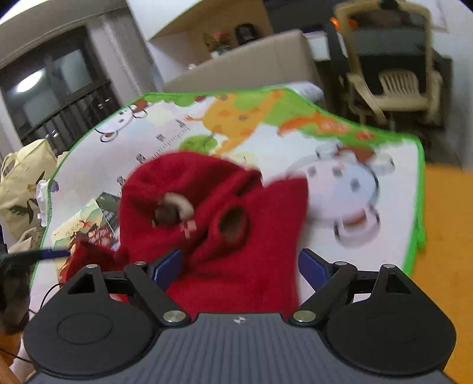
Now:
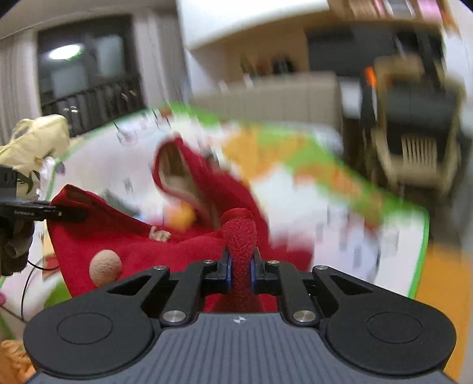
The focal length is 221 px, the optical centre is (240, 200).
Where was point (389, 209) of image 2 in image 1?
[378, 139]
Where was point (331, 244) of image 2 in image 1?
[326, 183]
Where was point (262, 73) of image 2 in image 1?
[229, 47]
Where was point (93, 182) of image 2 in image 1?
[87, 189]
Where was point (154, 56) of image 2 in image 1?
[118, 58]
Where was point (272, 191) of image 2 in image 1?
[259, 150]
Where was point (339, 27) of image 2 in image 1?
out of view
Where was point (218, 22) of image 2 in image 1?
[171, 8]
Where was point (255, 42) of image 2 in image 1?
[214, 18]
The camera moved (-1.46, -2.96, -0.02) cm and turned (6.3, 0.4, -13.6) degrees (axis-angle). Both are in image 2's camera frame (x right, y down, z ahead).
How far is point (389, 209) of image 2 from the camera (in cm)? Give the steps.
In image 1: (378, 139)
Lens distortion: too large to triangulate
Depth by eye ≈ 36.9 cm
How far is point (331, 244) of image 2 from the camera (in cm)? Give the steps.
In image 1: (326, 183)
Lens distortion: too large to triangulate
Depth by eye ≈ 33.0 cm
